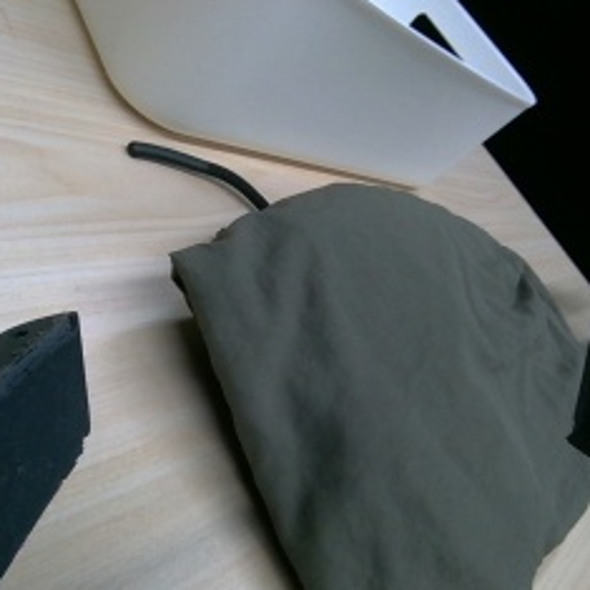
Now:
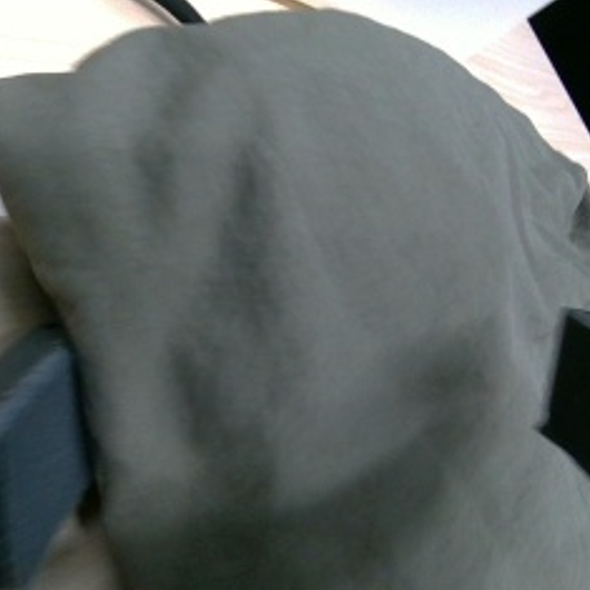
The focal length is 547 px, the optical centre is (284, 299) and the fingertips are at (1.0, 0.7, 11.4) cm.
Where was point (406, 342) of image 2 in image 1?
[404, 370]
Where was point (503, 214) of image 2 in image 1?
[457, 295]
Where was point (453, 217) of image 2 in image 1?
[427, 297]
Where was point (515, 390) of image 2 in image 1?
[479, 398]
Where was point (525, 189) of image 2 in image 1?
[475, 277]
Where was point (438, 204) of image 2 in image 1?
[418, 290]
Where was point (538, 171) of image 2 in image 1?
[484, 264]
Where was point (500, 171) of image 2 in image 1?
[453, 269]
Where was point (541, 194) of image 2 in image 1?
[487, 279]
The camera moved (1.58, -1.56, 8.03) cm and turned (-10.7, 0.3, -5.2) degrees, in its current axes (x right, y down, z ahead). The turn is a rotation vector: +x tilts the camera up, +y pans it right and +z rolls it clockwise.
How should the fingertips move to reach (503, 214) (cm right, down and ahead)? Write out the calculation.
In image 1: (457, 295)
Lens distortion: small
With the camera's turn undone = (457, 295) rotated by (10.7, -0.3, 5.2) degrees = (461, 208)
Shift in x = 461 - 503 = -42 px
Pixels from centre = 461 - 284 = 177 px
Depth = (focal length × move right - pixels from centre × move ahead) / shift = (547 × 1.58 - 177 × 8.03) / (-42) = (864.26 - 1421.31) / (-42) = -557.05 / (-42) = 13.3 cm
Right of the camera = (x - centre x) × depth / focal length = (503 - 284) × 13.3 / 547 = 5.3 cm
Down from the camera = (y - centre y) × depth / focal length = (214 - 299) × 13.3 / 547 = -2.1 cm
From the fingertips = (right, down, depth) - fingertips = (5.3, -2.1, 13.3) - (1.0, 0.7, 11.4) = (4.3, -2.8, 1.9) cm
Between the fingers? no
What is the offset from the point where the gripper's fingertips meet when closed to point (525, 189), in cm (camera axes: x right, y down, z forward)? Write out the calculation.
In image 1: (475, 277)
Lens distortion: small
With the camera's turn undone = (475, 277) rotated by (10.7, -0.3, 5.2) degrees = (482, 191)
Shift in x = 482 - 525 = -43 px
Pixels from centre = 482 - 284 = 198 px
Depth = (focal length × move right - pixels from centre × move ahead) / shift = (547 × 1.58 - 198 × 8.03) / (-43) = (864.26 - 1589.94) / (-43) = -725.68 / (-43) = 16.9 cm
Right of the camera = (x - centre x) × depth / focal length = (525 - 284) × 16.9 / 547 = 7.4 cm
Down from the camera = (y - centre y) × depth / focal length = (189 - 299) × 16.9 / 547 = -3.4 cm
From the fingertips = (right, down, depth) - fingertips = (7.4, -3.4, 16.9) - (1.0, 0.7, 11.4) = (6.4, -4.1, 5.5) cm
Between the fingers? no
